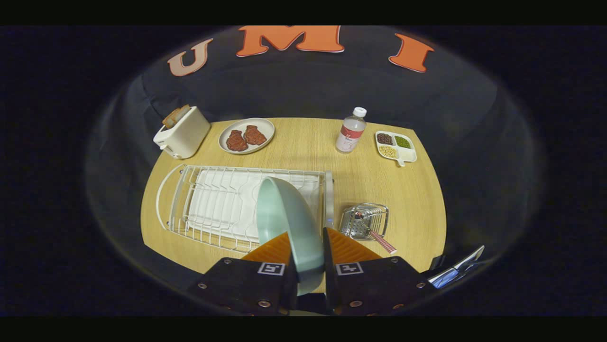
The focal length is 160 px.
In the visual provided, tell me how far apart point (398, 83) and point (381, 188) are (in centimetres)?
44.1

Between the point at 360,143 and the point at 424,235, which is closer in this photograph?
the point at 424,235

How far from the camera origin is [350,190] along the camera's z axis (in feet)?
1.332

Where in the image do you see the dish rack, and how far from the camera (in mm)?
(227, 204), 372 mm

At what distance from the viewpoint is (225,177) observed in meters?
0.407

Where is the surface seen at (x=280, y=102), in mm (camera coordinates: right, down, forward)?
(-105, -325, 520)

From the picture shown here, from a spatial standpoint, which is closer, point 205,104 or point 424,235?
point 424,235

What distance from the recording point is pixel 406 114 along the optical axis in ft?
1.690

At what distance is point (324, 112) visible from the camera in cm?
55.0

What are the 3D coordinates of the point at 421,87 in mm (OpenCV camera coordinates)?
(434, -393, 370)

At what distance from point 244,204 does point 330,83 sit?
51.7cm

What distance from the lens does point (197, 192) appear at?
382 mm

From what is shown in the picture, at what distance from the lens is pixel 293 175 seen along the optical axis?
40.8cm

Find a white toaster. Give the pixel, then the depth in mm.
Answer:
(182, 133), 366 mm

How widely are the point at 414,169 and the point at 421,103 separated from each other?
1.118 feet

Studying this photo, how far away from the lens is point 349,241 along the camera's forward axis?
4.44 inches

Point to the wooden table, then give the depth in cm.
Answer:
(417, 190), 40.5 cm

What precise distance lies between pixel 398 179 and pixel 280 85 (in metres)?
0.536

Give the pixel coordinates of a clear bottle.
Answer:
(351, 130)

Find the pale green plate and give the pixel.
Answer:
(284, 223)

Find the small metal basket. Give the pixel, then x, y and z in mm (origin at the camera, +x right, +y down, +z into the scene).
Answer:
[365,221], at (137, 120, 341)

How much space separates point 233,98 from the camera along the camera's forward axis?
0.489 meters
